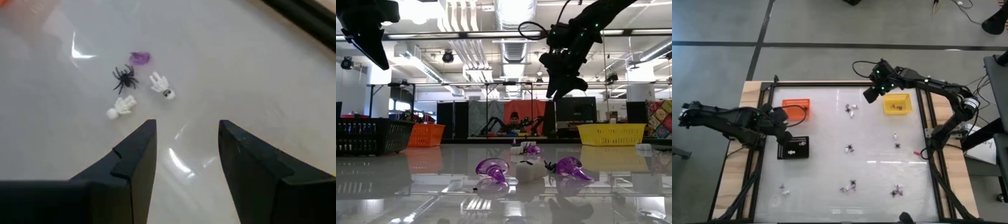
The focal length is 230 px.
In camera coordinates, the black spider @ column 126, row 76 has a depth of 26.6 centimeters.
The horizontal offset in the image from the tool tip to the black spider @ column 126, row 76 is 6.2 centimeters left.
